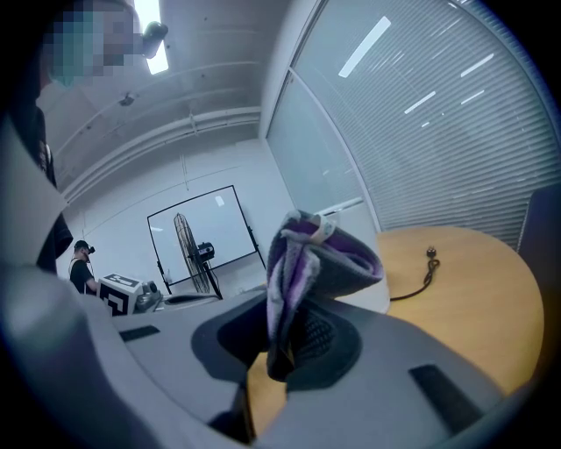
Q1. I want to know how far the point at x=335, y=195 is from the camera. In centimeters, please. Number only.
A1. 106.1

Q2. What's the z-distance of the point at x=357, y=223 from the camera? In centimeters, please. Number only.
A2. 22.1

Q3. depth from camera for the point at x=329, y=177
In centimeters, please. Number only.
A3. 105.4

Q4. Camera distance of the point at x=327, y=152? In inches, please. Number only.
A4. 37.9

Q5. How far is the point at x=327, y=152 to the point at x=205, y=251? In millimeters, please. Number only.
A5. 1347

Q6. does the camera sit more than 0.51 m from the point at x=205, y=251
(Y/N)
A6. Y.

